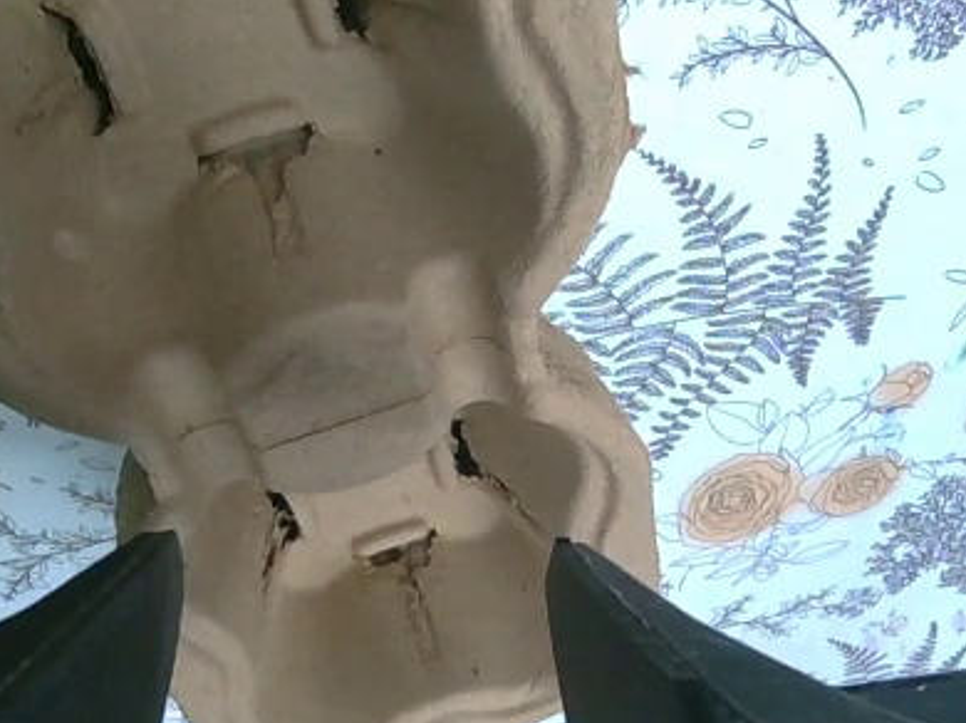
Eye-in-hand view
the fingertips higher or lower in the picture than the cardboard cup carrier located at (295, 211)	Lower
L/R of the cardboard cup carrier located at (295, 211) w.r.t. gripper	Left
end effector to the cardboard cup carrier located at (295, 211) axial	54 mm
